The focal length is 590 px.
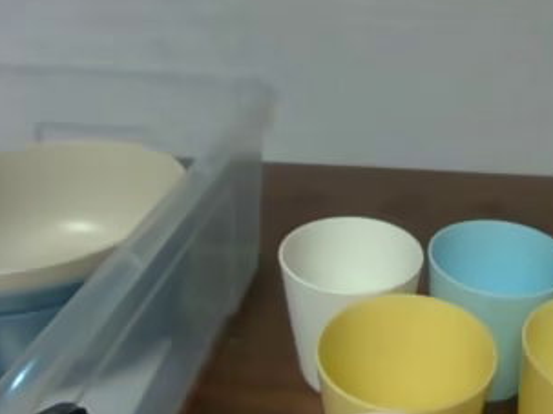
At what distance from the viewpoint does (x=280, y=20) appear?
0.56 m

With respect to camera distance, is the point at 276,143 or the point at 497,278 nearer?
the point at 497,278

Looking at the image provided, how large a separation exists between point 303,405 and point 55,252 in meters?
0.20

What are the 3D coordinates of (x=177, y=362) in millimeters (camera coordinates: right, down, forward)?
(-51, 83, 323)

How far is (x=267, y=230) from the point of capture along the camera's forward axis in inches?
20.03

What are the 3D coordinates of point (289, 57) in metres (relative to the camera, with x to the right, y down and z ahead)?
(0.015, -0.141, 0.576)

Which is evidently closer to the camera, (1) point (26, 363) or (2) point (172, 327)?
(1) point (26, 363)

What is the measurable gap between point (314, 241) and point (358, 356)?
0.09 m

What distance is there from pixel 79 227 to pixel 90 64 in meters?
0.25

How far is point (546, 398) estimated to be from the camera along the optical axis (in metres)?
0.22

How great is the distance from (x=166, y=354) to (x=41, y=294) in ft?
0.21

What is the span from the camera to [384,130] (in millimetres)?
590

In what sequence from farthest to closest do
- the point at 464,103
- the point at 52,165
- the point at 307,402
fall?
the point at 464,103
the point at 52,165
the point at 307,402

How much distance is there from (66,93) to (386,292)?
11.27 inches

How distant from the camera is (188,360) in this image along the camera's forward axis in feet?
1.13

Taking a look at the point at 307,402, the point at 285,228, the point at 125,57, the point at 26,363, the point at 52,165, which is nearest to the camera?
the point at 26,363

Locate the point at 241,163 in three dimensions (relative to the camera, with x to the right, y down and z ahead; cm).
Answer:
(-1.9, -2.5, 35.6)

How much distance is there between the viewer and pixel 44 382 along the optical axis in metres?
0.18

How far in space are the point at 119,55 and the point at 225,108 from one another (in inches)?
9.25

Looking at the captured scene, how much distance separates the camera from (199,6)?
0.57 meters

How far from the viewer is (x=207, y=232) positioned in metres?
0.32

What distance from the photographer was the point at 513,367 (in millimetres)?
294

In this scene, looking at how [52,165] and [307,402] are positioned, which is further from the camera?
[52,165]
